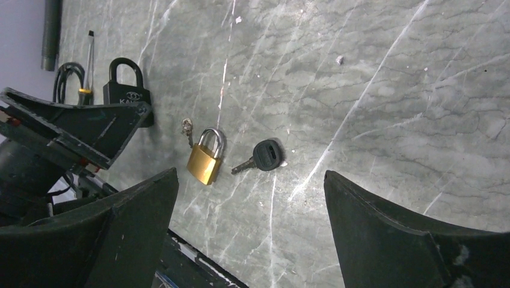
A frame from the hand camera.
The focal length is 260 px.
Question: Sweeping your eyes left to right across the picture, which one do you see second, the key at (x=266, y=159) or the black padlock at (x=119, y=93)?
Answer: the key

Question: The arm sets a ruler down so it separates the brass padlock at (x=204, y=160) from the black padlock at (x=119, y=93). Which side of the ruler is the brass padlock at (x=204, y=160) on in the image, right or left?
Answer: right

Question: If this picture were rotated 90 degrees counterclockwise, which of the black padlock at (x=119, y=93) or the key at (x=266, y=159) would be further left?
Answer: the black padlock

